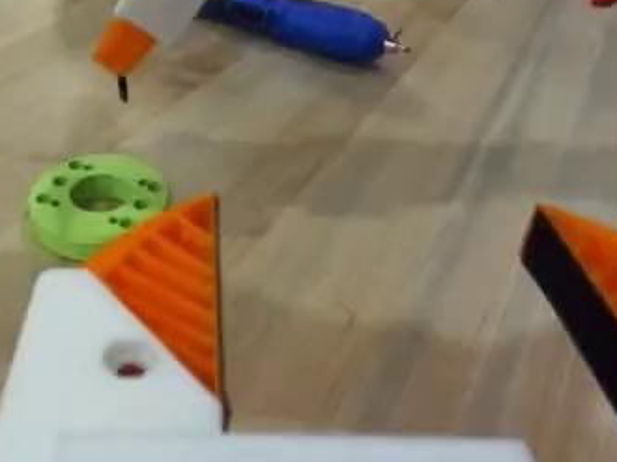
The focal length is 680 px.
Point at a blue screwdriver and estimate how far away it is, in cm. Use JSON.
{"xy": [328, 30], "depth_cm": 61.1}
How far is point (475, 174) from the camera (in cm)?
50.3
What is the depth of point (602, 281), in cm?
14.0
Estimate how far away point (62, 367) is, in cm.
11.2
